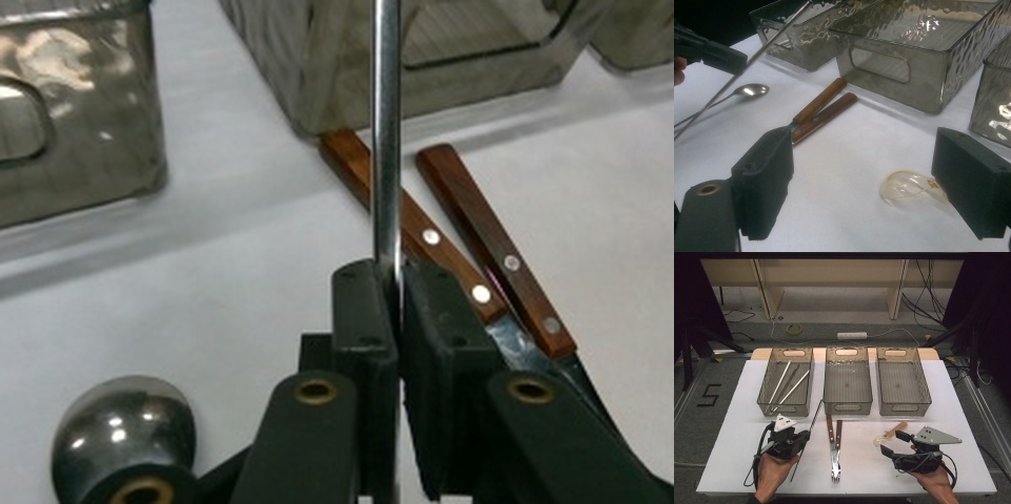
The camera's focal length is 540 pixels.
How far away does the thin metal rod seen at column 386, row 120 sit from the point where this was shot, in inches? Roughly is fine. Number only.
4
Based on this photo, what's the distance between the thin metal rod seen at column 386, row 120 and the metal spoon seen at column 123, row 426, in inches? Roughly is fine. Number only.
4
Distance from camera to the metal spoon seen at column 123, row 426: does it exceed 7.8 in? Write 1 for yes and 0 for no.
0
